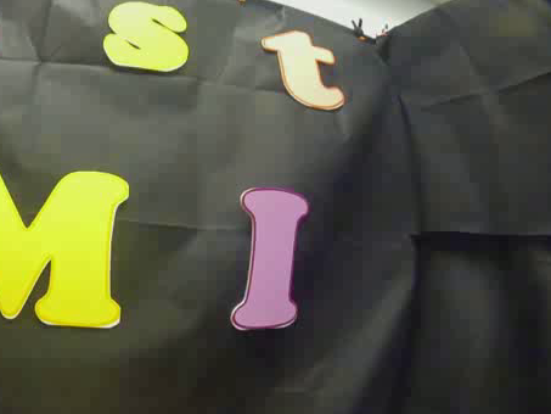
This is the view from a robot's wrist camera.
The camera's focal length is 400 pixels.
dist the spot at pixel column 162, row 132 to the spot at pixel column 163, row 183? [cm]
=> 14.0 centimetres.
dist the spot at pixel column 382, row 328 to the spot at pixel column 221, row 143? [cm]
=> 64.9 centimetres.
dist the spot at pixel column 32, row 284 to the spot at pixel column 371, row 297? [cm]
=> 81.8 centimetres.
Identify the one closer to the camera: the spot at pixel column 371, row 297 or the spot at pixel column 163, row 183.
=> The spot at pixel column 163, row 183.
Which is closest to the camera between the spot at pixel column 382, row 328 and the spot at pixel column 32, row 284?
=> The spot at pixel column 32, row 284.
